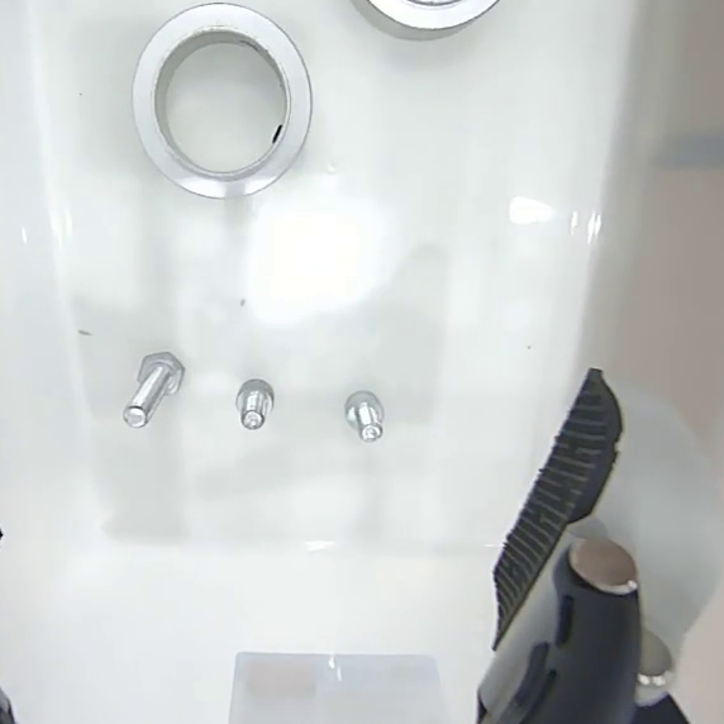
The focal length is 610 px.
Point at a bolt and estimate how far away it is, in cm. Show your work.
Location: (160, 377)
Edge pixels: (141, 427), (168, 353)
Size in pixels = sqrt((168 - 141)**2 + (427 - 353)**2) = 79 px
Physical size ~ 2.6 cm
Distance = focal length * physical size / size in pixels = 610 * 2.6 / 79 = 20.1 cm
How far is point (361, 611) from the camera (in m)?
0.208
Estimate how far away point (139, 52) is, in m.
0.171
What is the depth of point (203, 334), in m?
0.202
